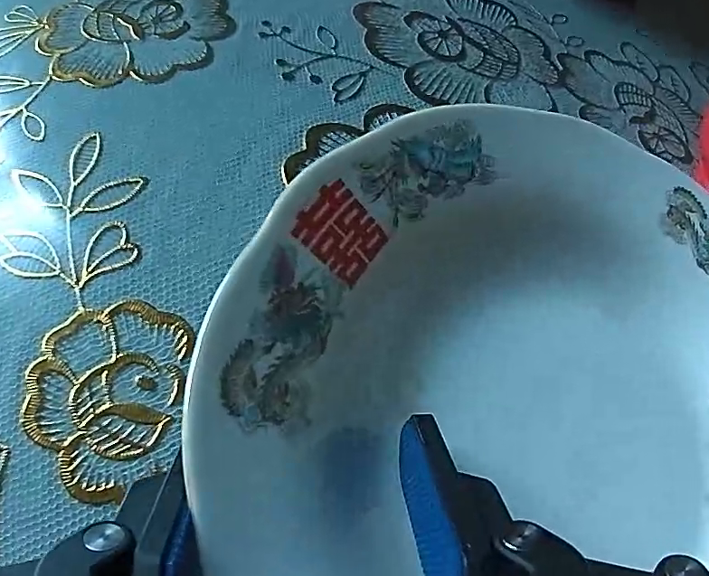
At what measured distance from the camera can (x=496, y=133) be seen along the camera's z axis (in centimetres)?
15.7

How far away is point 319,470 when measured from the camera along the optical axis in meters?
0.118

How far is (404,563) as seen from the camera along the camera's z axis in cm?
11.7

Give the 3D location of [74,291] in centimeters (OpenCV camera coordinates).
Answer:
(-7.6, 0.1, 13.9)

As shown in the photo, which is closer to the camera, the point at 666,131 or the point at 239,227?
the point at 239,227

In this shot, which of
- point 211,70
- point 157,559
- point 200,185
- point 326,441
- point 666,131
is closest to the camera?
point 157,559

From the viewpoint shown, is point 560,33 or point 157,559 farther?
point 560,33

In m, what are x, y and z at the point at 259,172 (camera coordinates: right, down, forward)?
(-0.030, -0.037, 0.174)

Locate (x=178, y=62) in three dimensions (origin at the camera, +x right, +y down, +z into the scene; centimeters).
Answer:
(-6.6, -8.6, 19.2)

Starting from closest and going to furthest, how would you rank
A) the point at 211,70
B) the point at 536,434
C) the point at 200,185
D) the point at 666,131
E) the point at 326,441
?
the point at 326,441, the point at 536,434, the point at 200,185, the point at 211,70, the point at 666,131

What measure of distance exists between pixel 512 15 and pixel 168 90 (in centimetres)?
19.4

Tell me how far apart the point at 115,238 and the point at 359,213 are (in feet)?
0.235

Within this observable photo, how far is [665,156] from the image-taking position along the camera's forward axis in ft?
0.786

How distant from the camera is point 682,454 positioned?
144mm

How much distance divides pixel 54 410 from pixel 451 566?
10.1 centimetres

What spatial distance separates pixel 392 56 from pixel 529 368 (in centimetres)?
14.4

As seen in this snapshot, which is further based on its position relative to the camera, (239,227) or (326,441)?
(239,227)

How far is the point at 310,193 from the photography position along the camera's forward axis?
12.9 cm

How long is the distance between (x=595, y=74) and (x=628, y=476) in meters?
0.211

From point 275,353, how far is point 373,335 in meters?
0.029

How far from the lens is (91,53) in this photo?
18.6 cm

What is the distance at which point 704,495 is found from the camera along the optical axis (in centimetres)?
13.6

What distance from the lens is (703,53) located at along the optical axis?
336 millimetres
